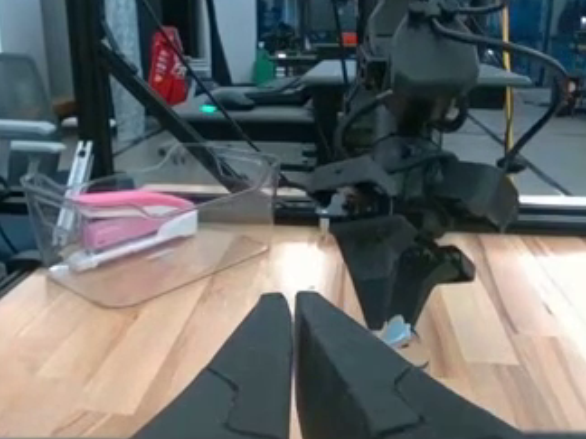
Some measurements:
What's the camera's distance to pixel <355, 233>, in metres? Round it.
0.44
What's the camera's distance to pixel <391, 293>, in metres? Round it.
0.44
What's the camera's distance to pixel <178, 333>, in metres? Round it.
0.50
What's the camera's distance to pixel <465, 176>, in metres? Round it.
0.44
